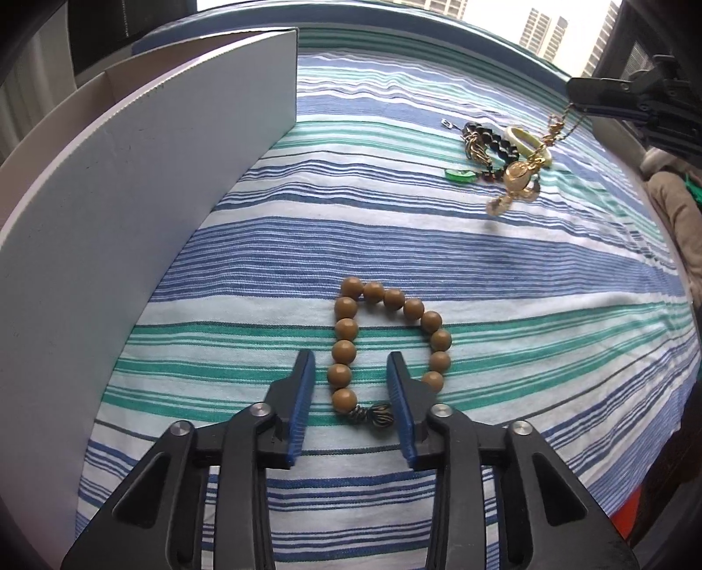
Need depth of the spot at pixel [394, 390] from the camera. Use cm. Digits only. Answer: 9.7
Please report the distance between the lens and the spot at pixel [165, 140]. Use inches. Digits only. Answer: 3.8
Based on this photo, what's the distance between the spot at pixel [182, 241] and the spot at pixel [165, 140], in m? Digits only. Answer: 0.068
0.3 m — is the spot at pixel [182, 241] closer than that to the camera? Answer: Yep.
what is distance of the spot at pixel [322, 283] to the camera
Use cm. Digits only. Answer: 14.6
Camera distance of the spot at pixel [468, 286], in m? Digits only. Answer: 0.156
